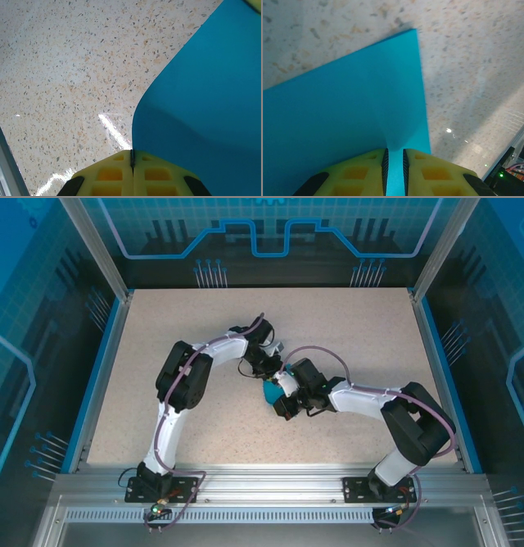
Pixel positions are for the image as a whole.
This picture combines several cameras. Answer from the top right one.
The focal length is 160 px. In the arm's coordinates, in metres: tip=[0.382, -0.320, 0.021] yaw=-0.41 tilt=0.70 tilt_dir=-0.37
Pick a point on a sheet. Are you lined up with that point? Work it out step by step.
Sheet: at (345, 106)
Going straight down, the gripper lands at: (389, 150)
Offset right in the picture ≈ -0.023 m
Offset up in the picture ≈ 0.038 m
Picture right, in the arm's axes = (cos(yaw), sin(yaw)) = (cos(-0.41), sin(-0.41)) = (0.917, -0.399)
Picture up, in the arm's axes = (-sin(yaw), cos(yaw)) = (0.399, 0.917)
Move = offset right × picture right + offset up × picture up = -0.023 × (0.917, -0.399) + 0.038 × (0.399, 0.917) = (-0.006, 0.044) m
Target = tip + move = (0.382, -0.320) + (-0.006, 0.044) = (0.376, -0.276) m
Length of the move = √((-0.006)² + 0.044²) = 0.044 m
Lined up (within 0.02 m)? 0.044 ≥ 0.02, so no
